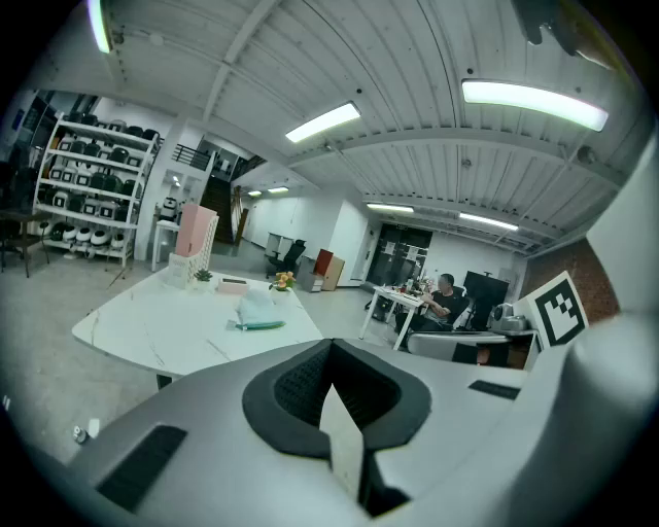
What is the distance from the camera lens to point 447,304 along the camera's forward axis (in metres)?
1.746

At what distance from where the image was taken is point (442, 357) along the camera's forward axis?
0.119 m

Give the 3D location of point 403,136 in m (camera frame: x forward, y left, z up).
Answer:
(1.575, -0.947, 1.653)

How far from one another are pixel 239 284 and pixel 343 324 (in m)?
2.008

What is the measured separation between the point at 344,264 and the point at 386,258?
165.3 centimetres

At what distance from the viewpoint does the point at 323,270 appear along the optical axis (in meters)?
3.747

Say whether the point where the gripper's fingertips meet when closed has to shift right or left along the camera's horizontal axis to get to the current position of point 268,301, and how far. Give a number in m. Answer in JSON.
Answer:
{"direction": "left", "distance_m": 0.244}

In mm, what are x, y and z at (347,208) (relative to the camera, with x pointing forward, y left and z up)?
(3936, -459, 1450)

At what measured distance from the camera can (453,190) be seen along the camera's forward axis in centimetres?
243.9

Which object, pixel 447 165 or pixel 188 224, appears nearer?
pixel 188 224

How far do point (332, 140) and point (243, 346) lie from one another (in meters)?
2.901

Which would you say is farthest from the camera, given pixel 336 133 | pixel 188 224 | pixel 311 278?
pixel 311 278

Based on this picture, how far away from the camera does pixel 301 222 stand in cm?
444.7

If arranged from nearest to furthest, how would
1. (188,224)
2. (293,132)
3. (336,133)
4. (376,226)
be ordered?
1. (188,224)
2. (293,132)
3. (336,133)
4. (376,226)

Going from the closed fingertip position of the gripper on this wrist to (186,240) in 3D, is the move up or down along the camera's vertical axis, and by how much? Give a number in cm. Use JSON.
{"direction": "up", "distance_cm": 13.9}

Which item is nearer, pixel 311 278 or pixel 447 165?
pixel 447 165

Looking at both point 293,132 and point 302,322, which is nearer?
point 302,322

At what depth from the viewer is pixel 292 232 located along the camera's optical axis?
4566mm

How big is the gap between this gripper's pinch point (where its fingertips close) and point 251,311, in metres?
0.470

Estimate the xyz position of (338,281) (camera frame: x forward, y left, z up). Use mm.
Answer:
(4194, -224, -491)

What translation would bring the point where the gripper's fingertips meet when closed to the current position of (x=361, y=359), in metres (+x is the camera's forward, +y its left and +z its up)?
(-0.033, -0.010, 0.000)

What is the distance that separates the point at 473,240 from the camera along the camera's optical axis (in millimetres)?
3535

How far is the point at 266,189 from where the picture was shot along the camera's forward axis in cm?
487.3

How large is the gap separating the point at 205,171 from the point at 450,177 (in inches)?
237.65

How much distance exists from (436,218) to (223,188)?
651.4 cm

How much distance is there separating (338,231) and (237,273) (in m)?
2.553

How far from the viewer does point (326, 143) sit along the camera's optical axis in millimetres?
2099
